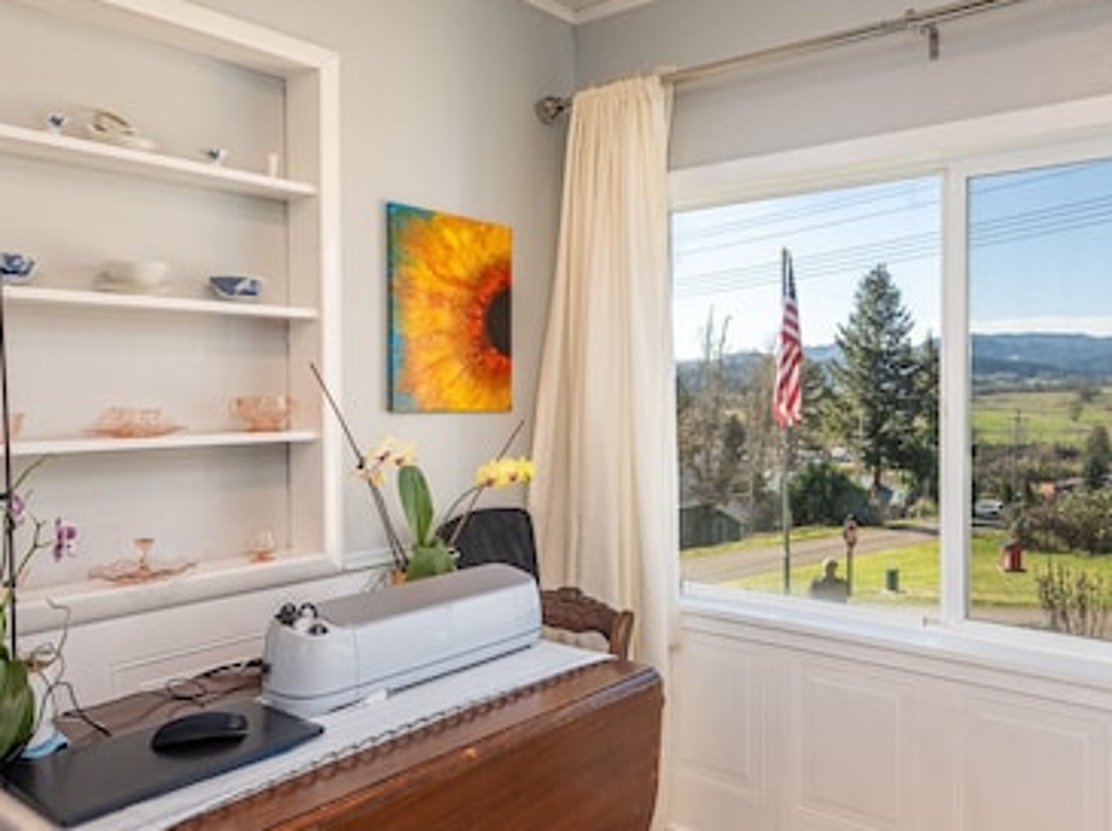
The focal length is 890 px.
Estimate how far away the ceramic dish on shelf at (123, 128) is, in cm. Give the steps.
Edge pixels: (87, 120), (155, 143)
Actual size ≈ 15.9 cm
Size in the image = √((155 - 87)² + (143 - 120)²) = 72 px
Distance = focal length · actual size / size in the image = 890 · 15.9 / 72 = 196.5 cm
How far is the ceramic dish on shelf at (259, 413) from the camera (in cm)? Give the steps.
Edge pixels: (228, 413), (291, 413)
Actual size ≈ 15.9 cm
Size in the image = 291 - 228 = 63 px
Distance = focal length · actual size / size in the image = 890 · 15.9 / 63 = 224.6 cm
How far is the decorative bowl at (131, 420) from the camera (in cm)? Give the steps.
Edge pixels: (90, 427), (184, 427)
Actual size ≈ 20.9 cm
Size in the image = 184 - 90 = 94 px
Distance = focal length · actual size / size in the image = 890 · 20.9 / 94 = 197.9 cm
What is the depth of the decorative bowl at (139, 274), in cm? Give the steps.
Edge pixels: (100, 274), (169, 274)
Actual size ≈ 15.3 cm
Size in the image = 169 - 100 = 69 px
Distance = focal length · actual size / size in the image = 890 · 15.3 / 69 = 197.3 cm
